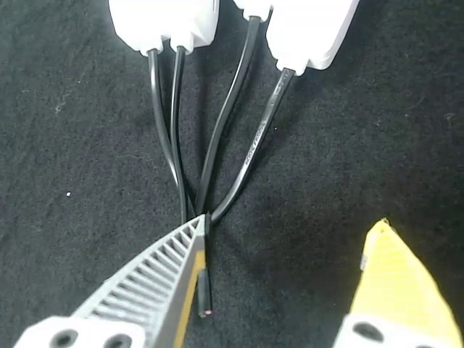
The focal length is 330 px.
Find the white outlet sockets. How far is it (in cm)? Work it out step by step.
Position in the image: (163, 22)
Endpoints: (114, 27), (216, 27)
Size in pixels = 216 - 114 = 102 px
True size ≈ 5.2 cm
Depth = focal length · true size / size in pixels = 330 · 5.2 / 102 = 16.8 cm
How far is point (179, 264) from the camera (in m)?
0.105
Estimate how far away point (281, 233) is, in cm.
14.5
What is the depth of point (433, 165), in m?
0.131
